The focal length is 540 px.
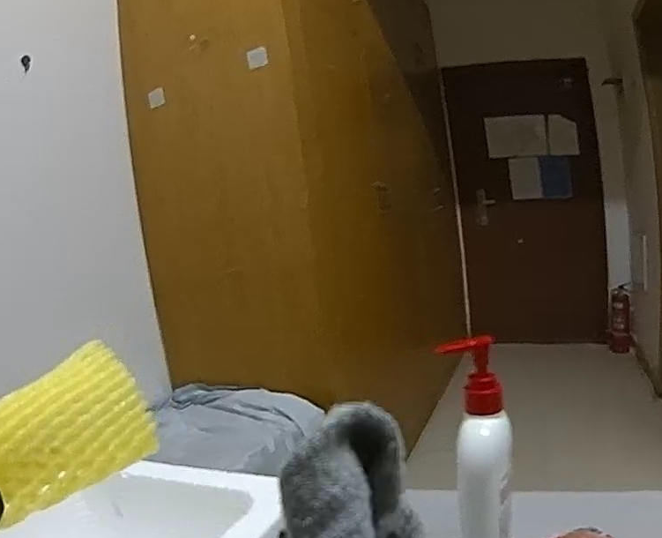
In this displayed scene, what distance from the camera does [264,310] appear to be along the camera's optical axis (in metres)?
1.579

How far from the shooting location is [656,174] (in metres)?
2.402

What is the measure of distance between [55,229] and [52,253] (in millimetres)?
70

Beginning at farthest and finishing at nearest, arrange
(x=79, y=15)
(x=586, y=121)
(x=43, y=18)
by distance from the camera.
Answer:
1. (x=586, y=121)
2. (x=79, y=15)
3. (x=43, y=18)

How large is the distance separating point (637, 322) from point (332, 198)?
250.6 cm

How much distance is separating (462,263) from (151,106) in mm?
2765

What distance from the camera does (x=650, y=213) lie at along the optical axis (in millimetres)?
2658

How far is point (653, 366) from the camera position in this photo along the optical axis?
8.604ft

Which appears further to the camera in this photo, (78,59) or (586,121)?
(586,121)

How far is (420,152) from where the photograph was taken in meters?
2.866

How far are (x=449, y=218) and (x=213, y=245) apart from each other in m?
2.217

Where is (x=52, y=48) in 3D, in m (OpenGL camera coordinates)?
(-0.802, 0.706, -1.368)

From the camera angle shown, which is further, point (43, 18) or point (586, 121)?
point (586, 121)

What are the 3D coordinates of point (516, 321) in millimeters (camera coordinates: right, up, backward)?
(1348, -343, -3784)

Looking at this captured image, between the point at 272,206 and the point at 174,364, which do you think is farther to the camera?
the point at 174,364

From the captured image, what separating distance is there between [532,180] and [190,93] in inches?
108.33

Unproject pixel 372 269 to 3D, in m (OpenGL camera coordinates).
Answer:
(0.149, 0.000, -1.967)

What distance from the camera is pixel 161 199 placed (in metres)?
1.660

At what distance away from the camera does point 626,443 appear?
202.6 centimetres

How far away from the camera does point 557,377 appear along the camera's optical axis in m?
2.969

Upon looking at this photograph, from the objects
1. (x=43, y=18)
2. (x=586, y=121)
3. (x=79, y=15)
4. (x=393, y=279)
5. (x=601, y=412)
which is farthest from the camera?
(x=586, y=121)

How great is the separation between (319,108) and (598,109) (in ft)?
8.739

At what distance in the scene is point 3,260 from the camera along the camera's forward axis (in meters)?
1.190
